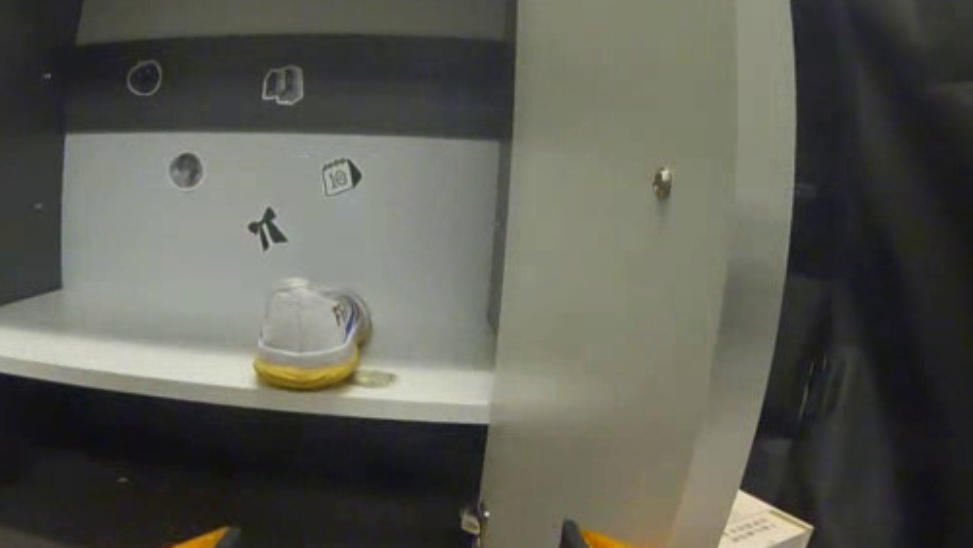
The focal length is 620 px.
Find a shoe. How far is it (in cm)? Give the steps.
Location: (313, 327)
Edge pixels: (262, 326), (358, 349)
Apparent size = √((358 − 262)² + (349 − 326)²) = 99 px
Actual size ≈ 6.4 cm
Depth = focal length × actual size ÷ apparent size = 620 × 6.4 ÷ 99 = 40.1 cm
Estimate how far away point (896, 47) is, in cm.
62.7
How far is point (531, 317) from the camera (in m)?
0.293
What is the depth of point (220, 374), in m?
0.405
